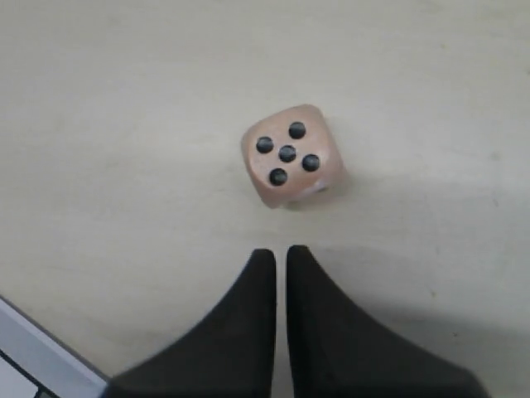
**Question:** Say the depth of the die.
**Answer:** I'd say 13.0cm.

**Question:** Is the breadth of the die smaller than 7cm? Reply YES or NO.
**Answer:** YES

